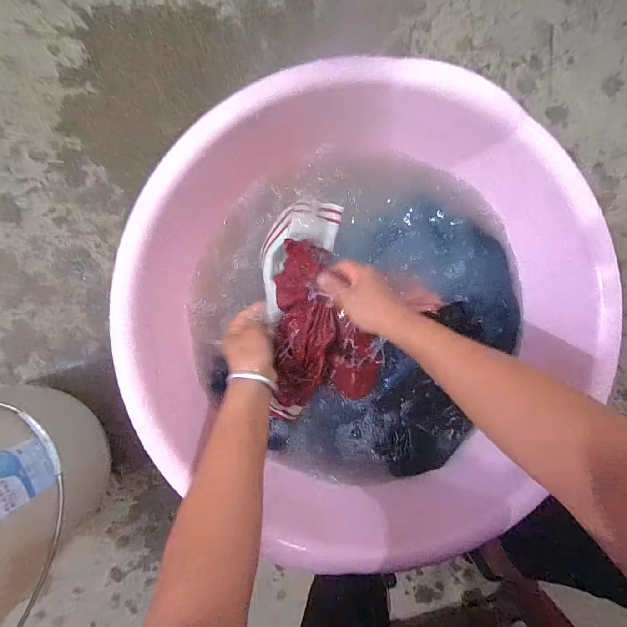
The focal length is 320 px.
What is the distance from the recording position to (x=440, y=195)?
0.460 meters

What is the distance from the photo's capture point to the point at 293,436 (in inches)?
18.30

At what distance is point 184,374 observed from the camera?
0.429 m

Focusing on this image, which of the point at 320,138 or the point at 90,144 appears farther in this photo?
the point at 90,144

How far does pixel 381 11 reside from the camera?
0.559 m

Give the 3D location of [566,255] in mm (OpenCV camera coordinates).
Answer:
(318, -73, 403)

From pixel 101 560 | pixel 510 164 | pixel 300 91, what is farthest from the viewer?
pixel 101 560

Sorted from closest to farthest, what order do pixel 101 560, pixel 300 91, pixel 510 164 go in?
pixel 300 91 → pixel 510 164 → pixel 101 560

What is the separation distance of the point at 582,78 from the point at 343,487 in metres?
0.803

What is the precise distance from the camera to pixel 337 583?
0.440 meters

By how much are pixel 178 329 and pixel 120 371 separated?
92 millimetres

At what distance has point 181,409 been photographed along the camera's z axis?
40.3cm

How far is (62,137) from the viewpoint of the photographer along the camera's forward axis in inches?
21.94

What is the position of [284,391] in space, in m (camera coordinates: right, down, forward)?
(-0.041, 0.108, 0.445)

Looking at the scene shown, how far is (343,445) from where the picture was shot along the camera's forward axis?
46.5 cm

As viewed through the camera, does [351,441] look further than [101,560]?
No

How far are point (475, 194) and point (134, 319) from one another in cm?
47.7

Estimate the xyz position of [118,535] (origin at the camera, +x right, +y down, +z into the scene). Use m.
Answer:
(-0.345, 0.393, 0.567)

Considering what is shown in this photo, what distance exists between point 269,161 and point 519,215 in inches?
13.98

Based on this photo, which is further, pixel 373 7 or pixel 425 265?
pixel 373 7

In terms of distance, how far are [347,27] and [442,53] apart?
17.6 centimetres

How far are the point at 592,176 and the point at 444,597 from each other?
0.816 m

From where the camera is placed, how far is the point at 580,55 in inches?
22.28
